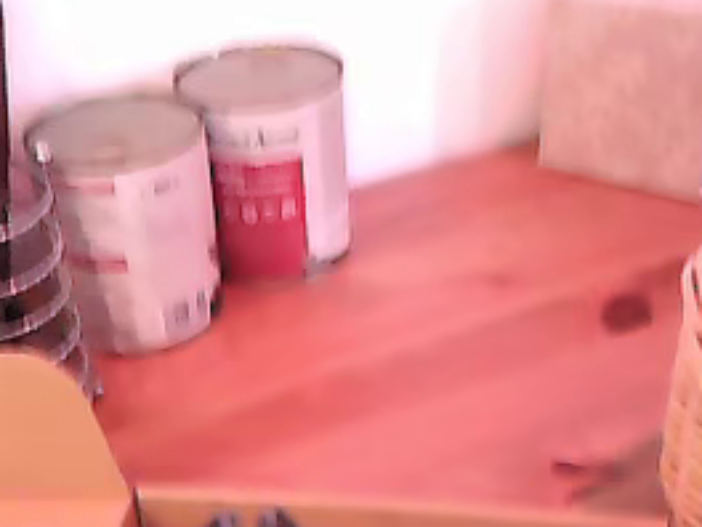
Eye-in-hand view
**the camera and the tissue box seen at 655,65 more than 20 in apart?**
yes

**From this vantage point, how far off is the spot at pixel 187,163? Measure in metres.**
The spot at pixel 187,163 sits about 0.624 m away.

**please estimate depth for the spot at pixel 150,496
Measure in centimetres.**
The camera is 45.5 cm from the spot at pixel 150,496.

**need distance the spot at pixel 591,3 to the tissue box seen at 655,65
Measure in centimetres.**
I get 5.4 cm.

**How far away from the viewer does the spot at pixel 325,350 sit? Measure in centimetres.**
Maybe 65.2 cm.

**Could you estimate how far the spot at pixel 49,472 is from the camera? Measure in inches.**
Roughly 17.9 in.

